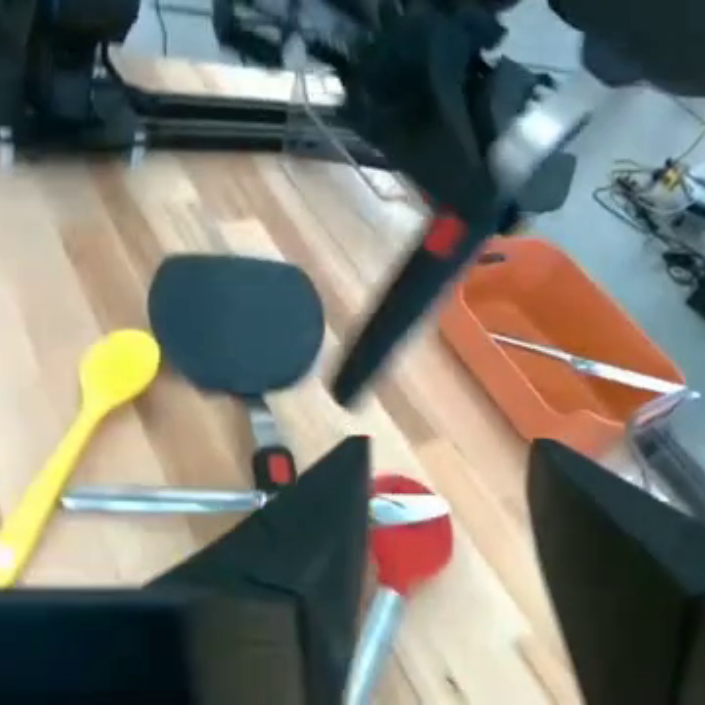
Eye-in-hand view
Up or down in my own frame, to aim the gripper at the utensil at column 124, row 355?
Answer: down
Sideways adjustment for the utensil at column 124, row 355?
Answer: 18.7 centimeters left
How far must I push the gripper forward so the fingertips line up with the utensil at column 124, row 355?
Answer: 29.6 centimeters
